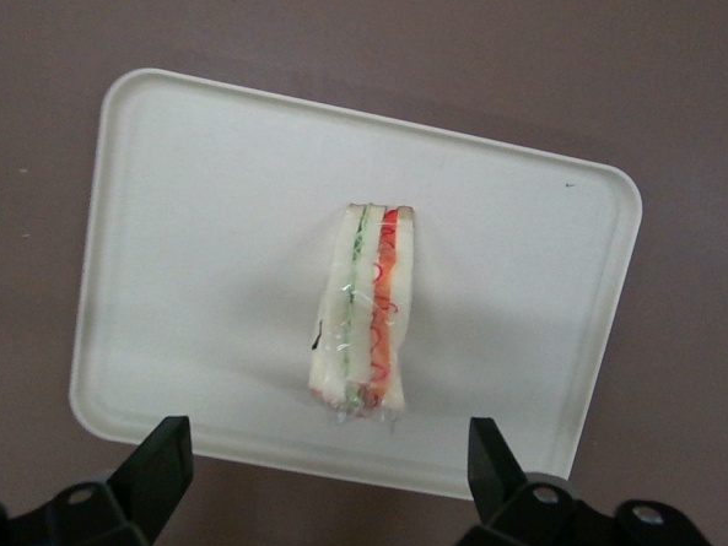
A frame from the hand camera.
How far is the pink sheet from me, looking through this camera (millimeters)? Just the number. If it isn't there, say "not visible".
not visible
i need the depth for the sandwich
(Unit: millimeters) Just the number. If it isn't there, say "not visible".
298
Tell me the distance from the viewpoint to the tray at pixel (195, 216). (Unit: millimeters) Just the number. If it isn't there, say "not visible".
330
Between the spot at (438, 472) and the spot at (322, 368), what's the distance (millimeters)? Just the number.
134
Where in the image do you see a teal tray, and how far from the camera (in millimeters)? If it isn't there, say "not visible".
not visible
